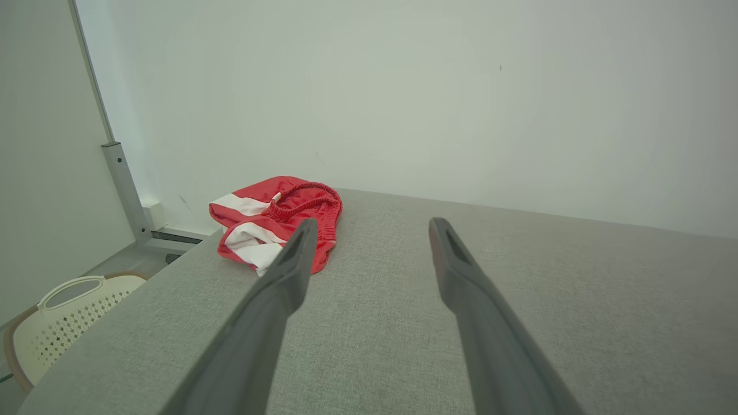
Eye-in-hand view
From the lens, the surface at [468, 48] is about 55.7 cm away.
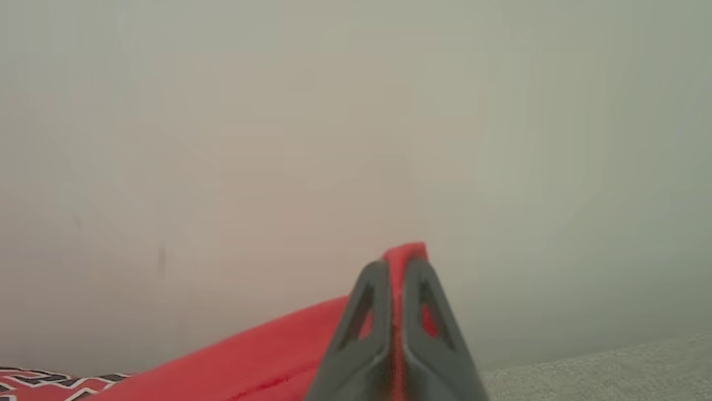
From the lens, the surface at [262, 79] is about 24.4 cm away.
